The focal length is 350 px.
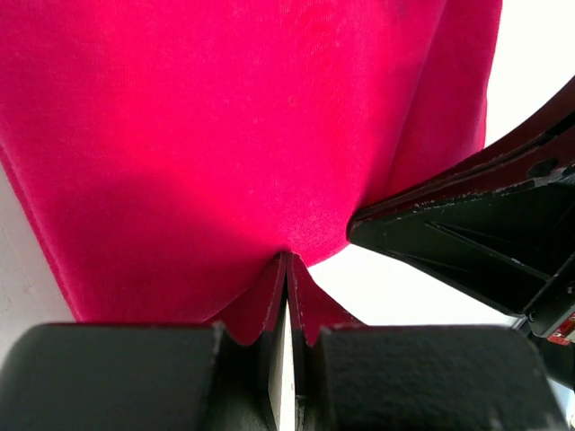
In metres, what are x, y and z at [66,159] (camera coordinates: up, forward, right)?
(0.016, 0.089, -0.057)

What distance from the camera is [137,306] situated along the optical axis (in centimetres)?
11.2

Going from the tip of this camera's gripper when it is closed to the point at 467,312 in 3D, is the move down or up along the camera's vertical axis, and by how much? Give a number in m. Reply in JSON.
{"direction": "down", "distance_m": 0.060}

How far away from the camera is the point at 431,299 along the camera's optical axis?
0.827 feet

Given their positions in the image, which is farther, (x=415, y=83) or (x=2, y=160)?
(x=415, y=83)

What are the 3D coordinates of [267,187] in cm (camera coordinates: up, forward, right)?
(1.3, 13.1, -0.8)

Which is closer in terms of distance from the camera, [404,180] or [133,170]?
[133,170]

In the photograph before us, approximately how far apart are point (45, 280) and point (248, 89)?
0.08 metres

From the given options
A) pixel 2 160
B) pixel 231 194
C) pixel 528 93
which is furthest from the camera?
pixel 528 93

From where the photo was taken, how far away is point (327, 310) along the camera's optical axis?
8.7 centimetres

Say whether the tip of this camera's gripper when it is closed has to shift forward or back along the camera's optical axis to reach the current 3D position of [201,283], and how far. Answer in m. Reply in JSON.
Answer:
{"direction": "back", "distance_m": 0.025}

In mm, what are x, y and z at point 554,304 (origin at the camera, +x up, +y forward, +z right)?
(-32, 133, 102)

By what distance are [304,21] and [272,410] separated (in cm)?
11.7

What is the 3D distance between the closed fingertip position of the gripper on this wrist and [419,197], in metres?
0.06

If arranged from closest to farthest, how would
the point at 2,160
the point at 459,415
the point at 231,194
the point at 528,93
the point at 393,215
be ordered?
the point at 459,415 → the point at 2,160 → the point at 231,194 → the point at 393,215 → the point at 528,93

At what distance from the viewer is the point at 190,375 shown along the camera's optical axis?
3.1 centimetres

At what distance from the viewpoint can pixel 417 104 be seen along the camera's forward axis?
17.4 centimetres

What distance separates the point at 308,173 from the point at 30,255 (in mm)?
96

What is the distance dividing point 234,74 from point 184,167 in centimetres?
3.3

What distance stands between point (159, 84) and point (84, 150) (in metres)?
0.03

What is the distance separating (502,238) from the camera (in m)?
0.14

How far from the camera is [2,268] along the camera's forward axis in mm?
94

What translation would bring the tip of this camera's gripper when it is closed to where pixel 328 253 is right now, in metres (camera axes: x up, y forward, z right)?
(0.002, 0.017, 0.020)

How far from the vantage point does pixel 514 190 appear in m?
0.13

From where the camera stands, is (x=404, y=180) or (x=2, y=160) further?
(x=404, y=180)

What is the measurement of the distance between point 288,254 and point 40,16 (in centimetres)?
10.3

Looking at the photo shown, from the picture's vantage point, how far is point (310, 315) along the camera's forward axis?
0.272 ft
